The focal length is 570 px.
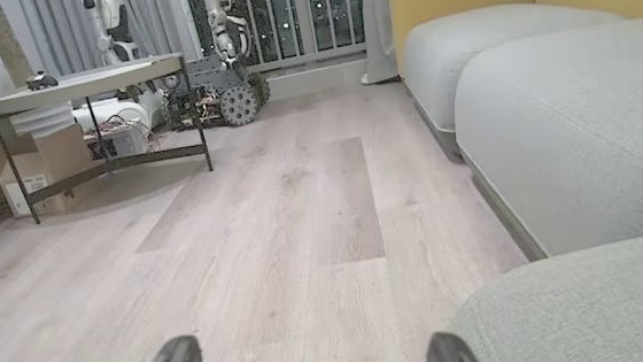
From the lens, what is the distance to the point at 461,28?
7.104 feet

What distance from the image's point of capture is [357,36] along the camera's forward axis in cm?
397.6

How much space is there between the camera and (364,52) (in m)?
3.945

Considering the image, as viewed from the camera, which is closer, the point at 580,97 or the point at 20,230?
the point at 580,97

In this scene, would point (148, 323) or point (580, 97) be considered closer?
point (580, 97)

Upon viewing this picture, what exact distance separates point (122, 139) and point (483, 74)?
2000 mm

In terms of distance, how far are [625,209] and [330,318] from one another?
0.590 m

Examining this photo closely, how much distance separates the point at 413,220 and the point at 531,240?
1.536ft

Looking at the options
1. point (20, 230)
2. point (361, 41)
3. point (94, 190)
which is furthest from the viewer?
point (361, 41)

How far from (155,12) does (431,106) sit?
2.331 metres

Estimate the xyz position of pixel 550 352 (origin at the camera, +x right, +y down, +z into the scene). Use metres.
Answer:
(0.148, 0.111, 0.365)

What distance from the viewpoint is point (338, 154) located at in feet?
7.434

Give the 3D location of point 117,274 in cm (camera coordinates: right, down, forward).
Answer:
(-56.5, 26.0, 157.3)

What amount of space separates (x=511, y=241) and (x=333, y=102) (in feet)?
6.846

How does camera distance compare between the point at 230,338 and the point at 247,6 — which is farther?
the point at 247,6

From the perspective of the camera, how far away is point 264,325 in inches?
45.06

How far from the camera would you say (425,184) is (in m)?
1.754

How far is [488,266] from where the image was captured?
1211mm

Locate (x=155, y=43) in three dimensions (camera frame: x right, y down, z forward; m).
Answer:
(-1.035, -0.846, 3.736)

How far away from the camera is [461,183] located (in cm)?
170.0

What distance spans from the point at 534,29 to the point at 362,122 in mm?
1000

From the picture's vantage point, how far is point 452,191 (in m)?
1.655

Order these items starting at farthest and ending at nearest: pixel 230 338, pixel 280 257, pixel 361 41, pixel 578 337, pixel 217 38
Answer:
pixel 361 41, pixel 217 38, pixel 280 257, pixel 230 338, pixel 578 337
